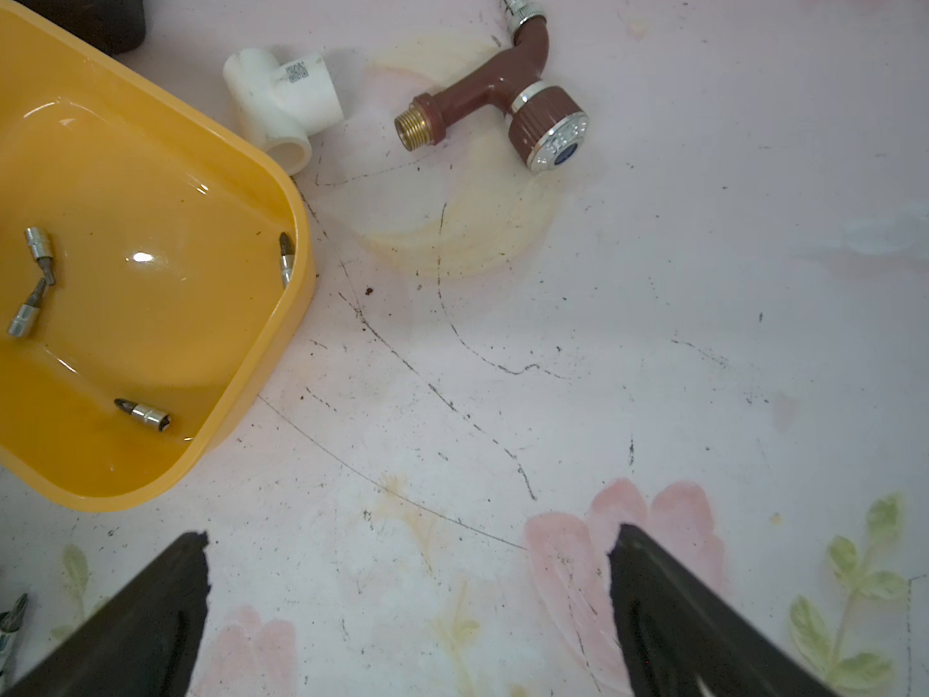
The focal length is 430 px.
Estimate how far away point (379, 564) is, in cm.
23.0
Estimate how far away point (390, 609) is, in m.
0.226
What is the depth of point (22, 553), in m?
0.237
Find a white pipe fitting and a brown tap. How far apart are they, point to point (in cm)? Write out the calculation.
White pipe fitting: at (289, 105), depth ≈ 23.7 cm
Brown tap: at (548, 125), depth ≈ 22.7 cm
Gap in the image plane ≈ 14.0 cm
Depth gap = 23.7 - 22.7 = 1.0 cm
Straight-line distance = sqrt(gap in the image plane^2 + depth gap^2) = sqrt(14.0^2 + 1.0^2) = 14.0 cm
